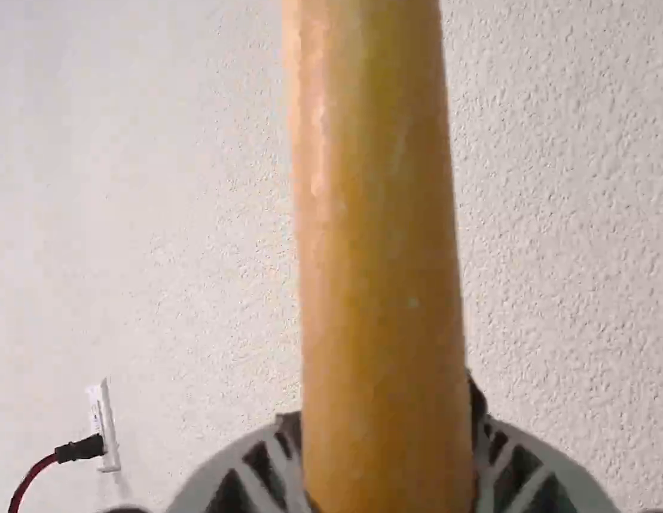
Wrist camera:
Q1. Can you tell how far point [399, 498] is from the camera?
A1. Approximately 3.3 inches

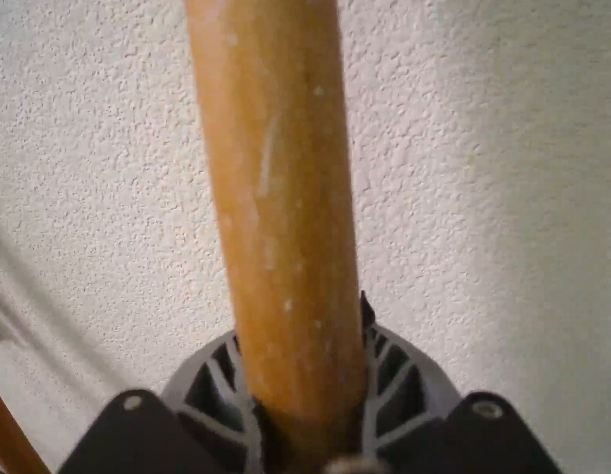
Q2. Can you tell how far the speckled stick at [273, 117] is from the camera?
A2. Approximately 2.6 inches

